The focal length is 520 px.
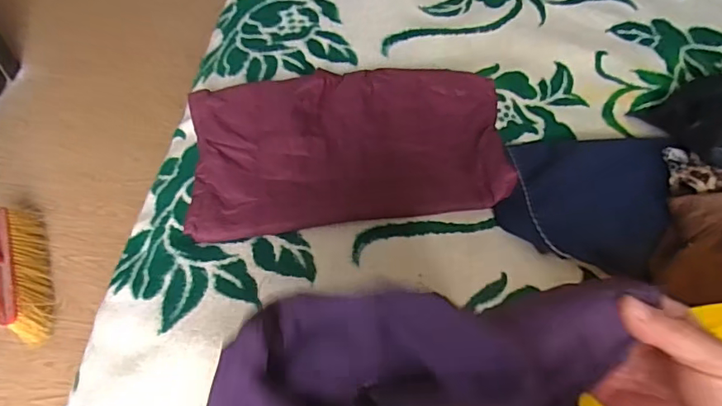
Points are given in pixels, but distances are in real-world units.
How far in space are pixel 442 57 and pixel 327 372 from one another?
927 millimetres

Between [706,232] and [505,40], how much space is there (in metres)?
0.571

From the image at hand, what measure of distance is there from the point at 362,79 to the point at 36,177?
1.086m

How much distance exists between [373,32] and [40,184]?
41.85 inches

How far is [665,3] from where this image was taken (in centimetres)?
123.4

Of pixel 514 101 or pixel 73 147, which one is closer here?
pixel 514 101

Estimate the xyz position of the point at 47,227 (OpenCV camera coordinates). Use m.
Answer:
(-0.851, 0.066, 1.380)

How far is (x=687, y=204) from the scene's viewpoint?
2.445 ft

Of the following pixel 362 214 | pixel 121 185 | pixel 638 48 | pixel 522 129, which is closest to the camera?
pixel 362 214

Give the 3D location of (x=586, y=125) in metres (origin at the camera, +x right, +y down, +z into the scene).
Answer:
(0.434, -0.149, 1.013)

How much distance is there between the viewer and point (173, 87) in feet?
5.533

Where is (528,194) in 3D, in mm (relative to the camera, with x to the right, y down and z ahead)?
(271, -14, 855)

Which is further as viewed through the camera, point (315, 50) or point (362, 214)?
point (315, 50)

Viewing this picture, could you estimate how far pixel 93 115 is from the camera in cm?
158.4

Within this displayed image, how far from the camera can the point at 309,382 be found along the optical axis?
255 mm

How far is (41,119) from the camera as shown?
1571mm

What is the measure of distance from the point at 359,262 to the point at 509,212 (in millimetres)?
265

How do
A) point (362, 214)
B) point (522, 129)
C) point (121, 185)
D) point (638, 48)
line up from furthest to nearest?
point (121, 185) > point (638, 48) > point (522, 129) > point (362, 214)

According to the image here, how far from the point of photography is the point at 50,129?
1544mm

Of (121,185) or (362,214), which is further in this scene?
(121,185)

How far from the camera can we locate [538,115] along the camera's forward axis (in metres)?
1.019

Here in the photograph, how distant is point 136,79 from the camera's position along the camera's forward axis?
1.726 metres

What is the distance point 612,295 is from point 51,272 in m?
1.396
